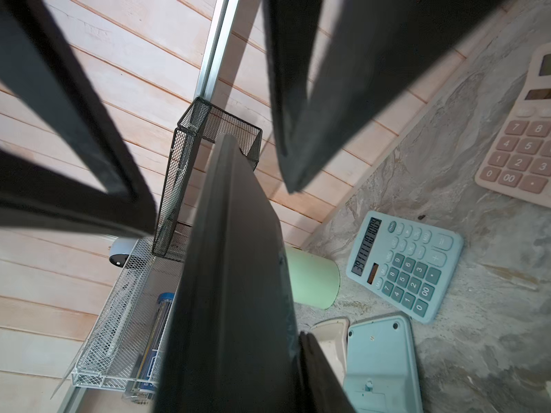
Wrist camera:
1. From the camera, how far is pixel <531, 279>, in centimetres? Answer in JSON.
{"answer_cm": 22.9}
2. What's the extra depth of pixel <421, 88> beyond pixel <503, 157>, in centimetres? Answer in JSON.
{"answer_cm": 16.5}
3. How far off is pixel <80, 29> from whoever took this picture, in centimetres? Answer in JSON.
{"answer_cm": 40.2}
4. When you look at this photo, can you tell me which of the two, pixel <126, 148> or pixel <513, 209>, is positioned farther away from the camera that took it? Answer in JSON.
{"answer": "pixel <513, 209>"}
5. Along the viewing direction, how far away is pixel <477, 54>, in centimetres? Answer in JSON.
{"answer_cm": 35.8}
